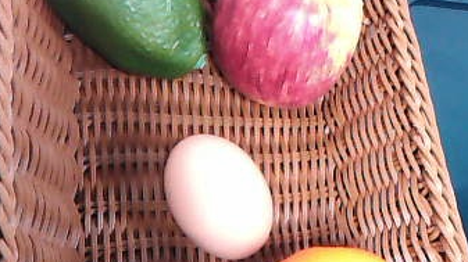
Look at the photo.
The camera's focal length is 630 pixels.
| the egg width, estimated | 58 mm |
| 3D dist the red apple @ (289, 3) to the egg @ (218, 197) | 91 mm |
